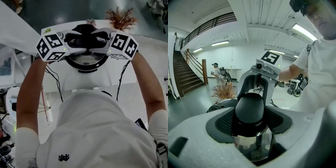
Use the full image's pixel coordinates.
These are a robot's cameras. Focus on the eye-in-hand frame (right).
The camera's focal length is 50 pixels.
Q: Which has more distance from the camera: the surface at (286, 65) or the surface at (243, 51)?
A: The surface at (286, 65)
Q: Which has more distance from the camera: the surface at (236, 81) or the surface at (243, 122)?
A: The surface at (236, 81)
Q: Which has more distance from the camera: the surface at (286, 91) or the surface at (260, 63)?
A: The surface at (286, 91)
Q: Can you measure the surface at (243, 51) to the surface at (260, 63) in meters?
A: 3.15 metres
